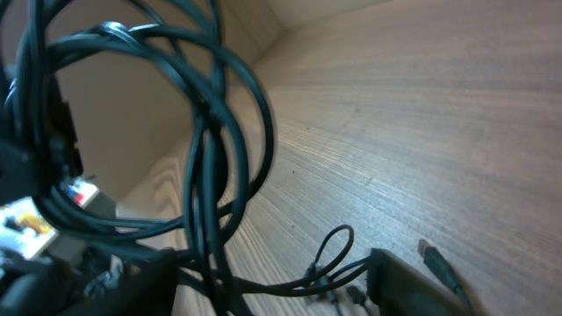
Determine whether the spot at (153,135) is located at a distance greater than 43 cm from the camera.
Yep.

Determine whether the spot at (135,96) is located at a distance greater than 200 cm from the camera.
Nope.

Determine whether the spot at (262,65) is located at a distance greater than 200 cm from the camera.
Nope.

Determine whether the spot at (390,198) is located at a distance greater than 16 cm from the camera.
Yep.

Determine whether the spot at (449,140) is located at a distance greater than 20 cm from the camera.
Yep.

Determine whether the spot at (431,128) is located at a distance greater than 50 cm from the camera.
Nope.

